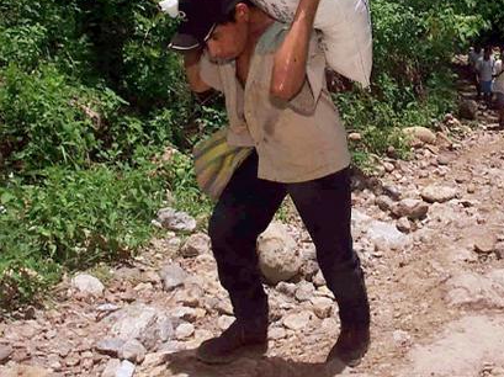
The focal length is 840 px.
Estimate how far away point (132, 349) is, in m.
3.301
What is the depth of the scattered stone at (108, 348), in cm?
334.2
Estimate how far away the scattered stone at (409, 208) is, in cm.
575.0
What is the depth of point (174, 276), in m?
4.164
